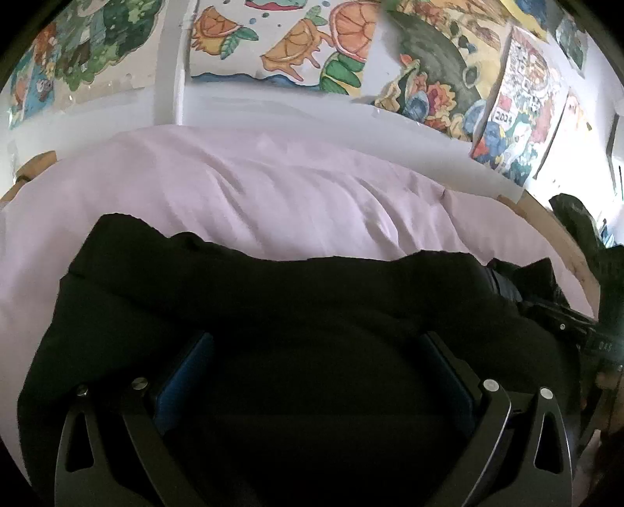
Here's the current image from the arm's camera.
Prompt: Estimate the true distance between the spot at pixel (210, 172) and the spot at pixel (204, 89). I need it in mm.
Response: Approximately 200 millimetres

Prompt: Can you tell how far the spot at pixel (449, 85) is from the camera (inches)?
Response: Approximately 11.7 inches

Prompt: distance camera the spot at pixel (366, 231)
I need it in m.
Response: Approximately 0.228 metres

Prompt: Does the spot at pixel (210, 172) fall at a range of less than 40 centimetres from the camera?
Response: Yes

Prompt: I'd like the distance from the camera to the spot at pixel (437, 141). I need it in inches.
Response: Approximately 15.2 inches

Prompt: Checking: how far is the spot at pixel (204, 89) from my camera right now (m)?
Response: Approximately 0.266 metres

